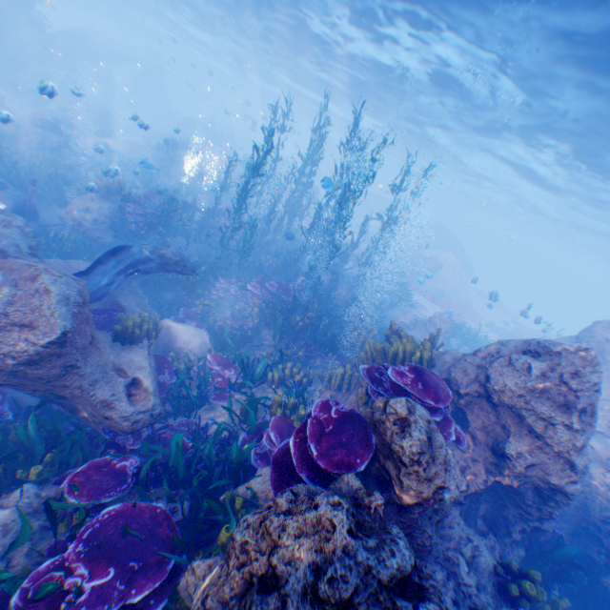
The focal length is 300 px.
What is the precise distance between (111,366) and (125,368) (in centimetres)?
25

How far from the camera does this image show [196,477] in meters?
4.38

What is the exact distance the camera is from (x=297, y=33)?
2050cm

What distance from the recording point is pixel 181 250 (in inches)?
510

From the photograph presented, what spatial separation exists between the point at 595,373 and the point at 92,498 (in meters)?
7.97

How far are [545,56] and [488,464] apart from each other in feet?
49.1

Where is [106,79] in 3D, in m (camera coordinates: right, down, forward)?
(-23.72, -26.91, 36.41)

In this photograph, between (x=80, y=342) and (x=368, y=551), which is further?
(x=80, y=342)

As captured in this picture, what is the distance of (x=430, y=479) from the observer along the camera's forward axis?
335cm

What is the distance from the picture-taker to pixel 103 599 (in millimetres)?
2859

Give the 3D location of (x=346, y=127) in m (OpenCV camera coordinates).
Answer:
(5.93, -25.44, 43.66)

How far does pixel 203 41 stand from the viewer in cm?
3488

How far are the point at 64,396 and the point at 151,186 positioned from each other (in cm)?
1695

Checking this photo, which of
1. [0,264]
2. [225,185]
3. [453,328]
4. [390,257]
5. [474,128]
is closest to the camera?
[0,264]

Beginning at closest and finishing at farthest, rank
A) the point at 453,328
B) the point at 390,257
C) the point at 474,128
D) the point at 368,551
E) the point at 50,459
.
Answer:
the point at 368,551
the point at 50,459
the point at 453,328
the point at 474,128
the point at 390,257

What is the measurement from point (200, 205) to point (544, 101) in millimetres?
18076

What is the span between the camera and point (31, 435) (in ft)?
15.5

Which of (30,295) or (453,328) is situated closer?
(30,295)

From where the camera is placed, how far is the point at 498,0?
1022cm

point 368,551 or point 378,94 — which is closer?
point 368,551

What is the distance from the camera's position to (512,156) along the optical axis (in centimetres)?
2366

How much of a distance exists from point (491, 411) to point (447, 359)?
1571mm

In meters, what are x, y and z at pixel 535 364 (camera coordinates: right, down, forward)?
(4.19, 1.08, 5.55)
